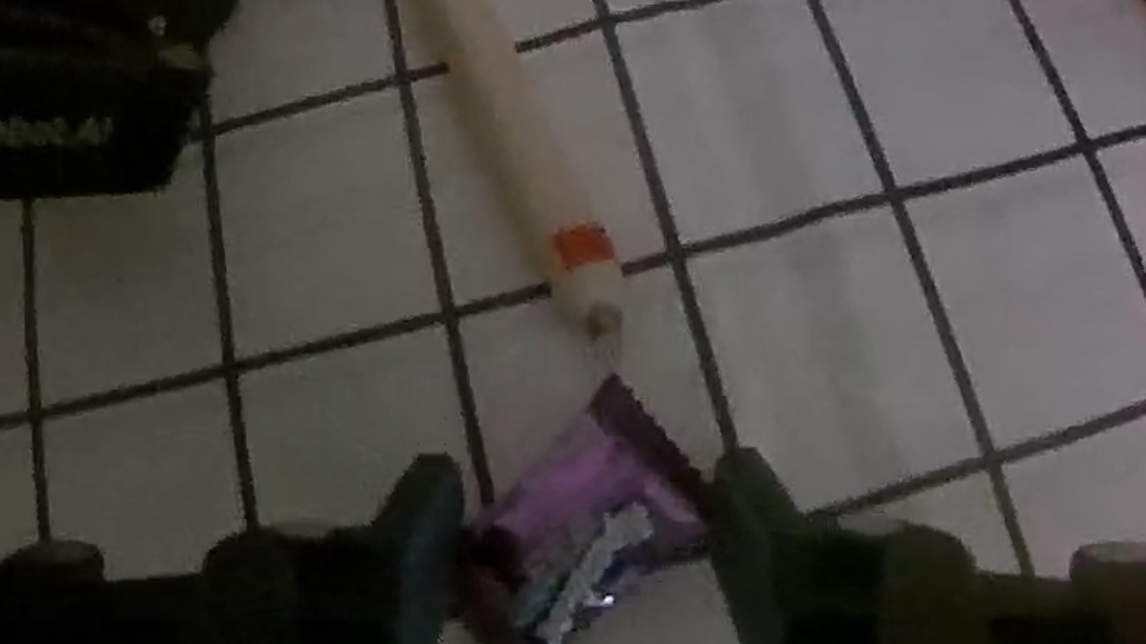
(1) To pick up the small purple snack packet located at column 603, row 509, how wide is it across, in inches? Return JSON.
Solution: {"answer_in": 0.9}
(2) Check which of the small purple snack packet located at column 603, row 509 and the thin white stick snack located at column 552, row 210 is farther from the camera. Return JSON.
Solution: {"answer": "thin white stick snack"}
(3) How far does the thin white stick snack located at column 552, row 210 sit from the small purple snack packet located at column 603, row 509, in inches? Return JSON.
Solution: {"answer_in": 2.0}
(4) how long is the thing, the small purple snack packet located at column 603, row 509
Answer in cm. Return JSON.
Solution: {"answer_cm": 4.1}
